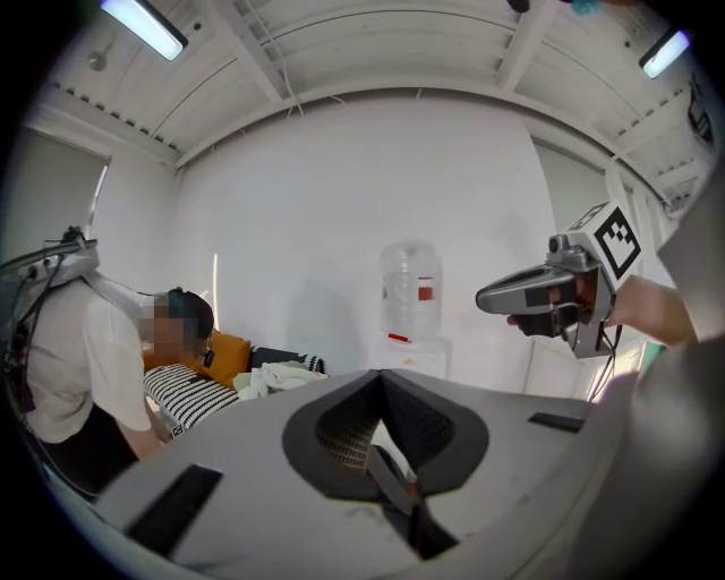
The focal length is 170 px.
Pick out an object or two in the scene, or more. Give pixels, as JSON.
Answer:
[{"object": "thin grey strap", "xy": [391, 476]}]

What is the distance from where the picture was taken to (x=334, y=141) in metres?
1.038

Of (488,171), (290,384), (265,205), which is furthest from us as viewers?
(265,205)

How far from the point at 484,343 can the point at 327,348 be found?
3.186 feet

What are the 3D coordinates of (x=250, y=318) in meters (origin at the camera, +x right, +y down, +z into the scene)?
(-0.900, 0.246, 1.129)

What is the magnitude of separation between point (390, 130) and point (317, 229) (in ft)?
2.953

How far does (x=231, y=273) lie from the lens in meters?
1.161

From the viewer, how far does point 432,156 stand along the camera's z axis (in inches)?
36.91

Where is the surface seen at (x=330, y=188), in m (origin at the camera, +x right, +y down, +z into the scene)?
(-0.266, -0.658, 1.040)

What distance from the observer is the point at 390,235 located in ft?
3.222

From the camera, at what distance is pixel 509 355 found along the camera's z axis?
34.18 inches

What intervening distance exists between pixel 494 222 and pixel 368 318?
38.66 inches

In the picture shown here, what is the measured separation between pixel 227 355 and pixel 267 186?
129.8 centimetres

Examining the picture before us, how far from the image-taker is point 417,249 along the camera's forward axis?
72.0cm

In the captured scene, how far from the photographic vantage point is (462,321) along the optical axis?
0.920 metres

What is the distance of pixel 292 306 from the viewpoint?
1074mm

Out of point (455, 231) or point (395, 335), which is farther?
point (455, 231)

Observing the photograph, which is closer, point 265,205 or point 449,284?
point 449,284
